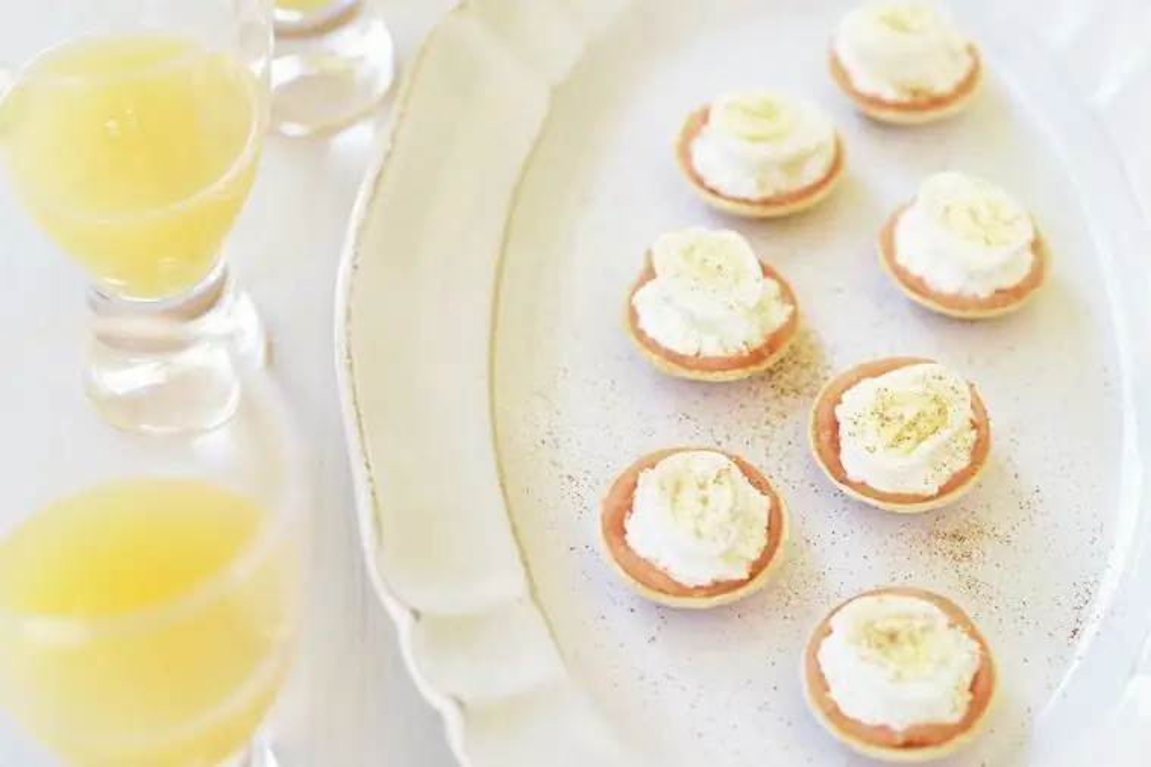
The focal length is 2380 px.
Weighing the cream swirl at pixel x=898, y=663 against the spot at pixel x=361, y=100 for camera distance, the nearer is the cream swirl at pixel x=898, y=663.
In camera coordinates, the mini tart at pixel x=915, y=735 has a depth of 54.5 centimetres.
The z-distance from the camera to the glass base at pixel x=172, y=358 is 61.1 centimetres.
From the look of it, the spot at pixel x=486, y=378 is 61.3 centimetres from the camera.
